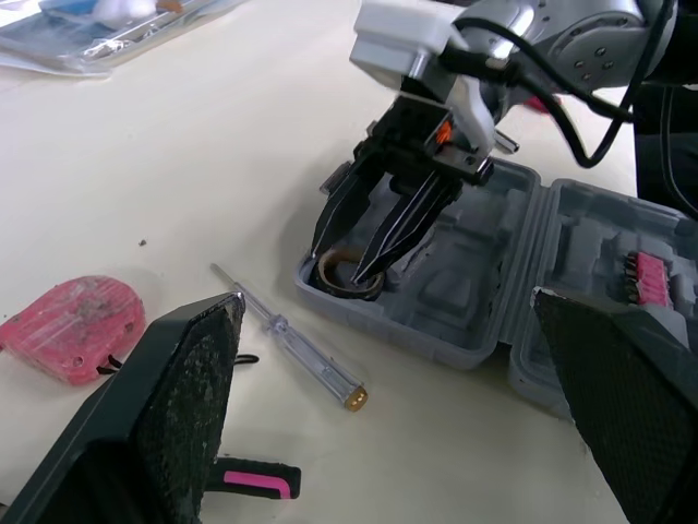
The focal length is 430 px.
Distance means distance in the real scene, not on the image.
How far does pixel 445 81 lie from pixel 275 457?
0.185 meters

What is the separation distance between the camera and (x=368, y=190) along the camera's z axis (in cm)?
25.0

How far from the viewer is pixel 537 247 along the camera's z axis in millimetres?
269

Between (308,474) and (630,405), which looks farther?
(308,474)

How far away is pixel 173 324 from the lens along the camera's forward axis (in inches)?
2.89

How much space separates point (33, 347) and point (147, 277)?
66 millimetres

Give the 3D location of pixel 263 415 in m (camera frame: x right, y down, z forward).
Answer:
(-0.041, 0.070, 0.199)

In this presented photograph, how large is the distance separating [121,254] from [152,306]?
0.050 metres

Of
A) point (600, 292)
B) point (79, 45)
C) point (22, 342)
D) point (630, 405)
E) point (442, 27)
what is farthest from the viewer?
point (79, 45)

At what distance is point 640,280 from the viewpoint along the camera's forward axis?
25.8 cm

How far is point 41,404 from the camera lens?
194 millimetres

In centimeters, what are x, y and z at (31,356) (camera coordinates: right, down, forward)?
(-15.2, 4.3, 20.0)

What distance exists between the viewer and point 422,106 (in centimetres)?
22.1

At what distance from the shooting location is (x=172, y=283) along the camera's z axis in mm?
249

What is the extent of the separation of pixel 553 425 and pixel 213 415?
18.0 cm

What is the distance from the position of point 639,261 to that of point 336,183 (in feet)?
0.646

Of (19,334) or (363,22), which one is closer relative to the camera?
(363,22)

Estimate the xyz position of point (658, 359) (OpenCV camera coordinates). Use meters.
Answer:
(0.047, 0.014, 0.065)

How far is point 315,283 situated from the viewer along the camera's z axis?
0.243m

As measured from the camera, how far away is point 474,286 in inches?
9.86

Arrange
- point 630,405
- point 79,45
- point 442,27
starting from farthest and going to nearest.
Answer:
point 79,45, point 442,27, point 630,405

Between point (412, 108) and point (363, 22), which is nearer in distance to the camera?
point (363, 22)

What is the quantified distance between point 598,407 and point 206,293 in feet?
0.687
